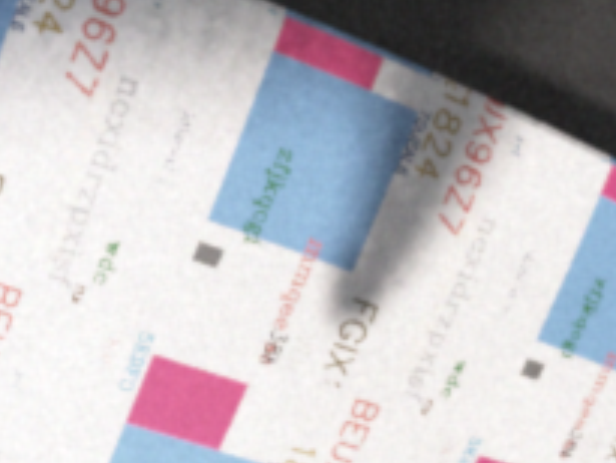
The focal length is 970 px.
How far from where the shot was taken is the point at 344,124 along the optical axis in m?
0.139

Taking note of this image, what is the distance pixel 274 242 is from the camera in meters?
0.141

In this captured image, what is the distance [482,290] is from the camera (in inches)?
5.98

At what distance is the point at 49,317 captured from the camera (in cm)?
13.5

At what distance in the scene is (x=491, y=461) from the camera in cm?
16.1

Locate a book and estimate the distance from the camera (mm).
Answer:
(61,326), 136 mm

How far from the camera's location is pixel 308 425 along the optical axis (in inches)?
5.90

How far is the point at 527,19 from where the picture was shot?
6.26 inches

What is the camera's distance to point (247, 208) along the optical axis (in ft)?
0.455
